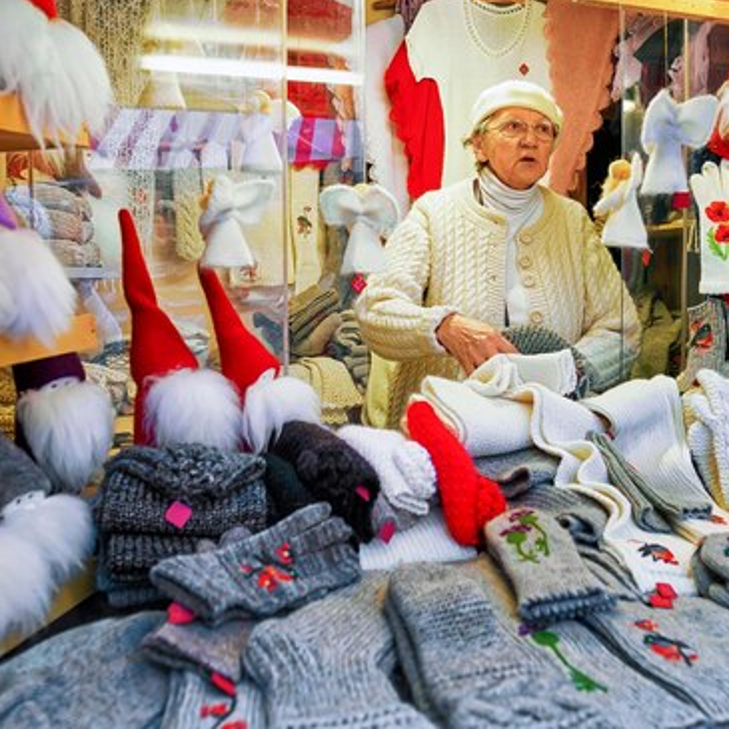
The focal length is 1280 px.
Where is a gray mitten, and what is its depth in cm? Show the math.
Location: (264, 568)
Edges: (164, 592), (352, 546)
Size in pixels = sqrt((352 - 164)^2 + (592 - 546)^2) = 194 px
True size: about 20.5 cm
Depth = focal length * true size / size in pixels = 1280 * 20.5 / 194 = 135.3 cm
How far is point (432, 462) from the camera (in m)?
1.609
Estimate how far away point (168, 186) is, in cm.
202.4
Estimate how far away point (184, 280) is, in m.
1.928
